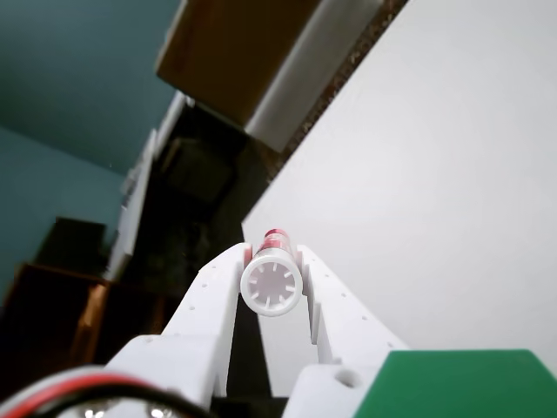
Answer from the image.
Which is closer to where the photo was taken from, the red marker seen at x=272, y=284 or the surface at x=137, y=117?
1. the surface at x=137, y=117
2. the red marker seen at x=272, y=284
2.
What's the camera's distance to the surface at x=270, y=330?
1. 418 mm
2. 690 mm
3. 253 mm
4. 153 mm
1.
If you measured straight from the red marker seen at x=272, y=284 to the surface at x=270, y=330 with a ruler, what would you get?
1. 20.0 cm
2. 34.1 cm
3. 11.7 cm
2.
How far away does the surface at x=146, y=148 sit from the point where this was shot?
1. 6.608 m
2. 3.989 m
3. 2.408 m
3.
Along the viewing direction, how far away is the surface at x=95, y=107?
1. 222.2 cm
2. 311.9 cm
1.
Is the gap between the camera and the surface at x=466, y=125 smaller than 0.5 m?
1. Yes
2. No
1.
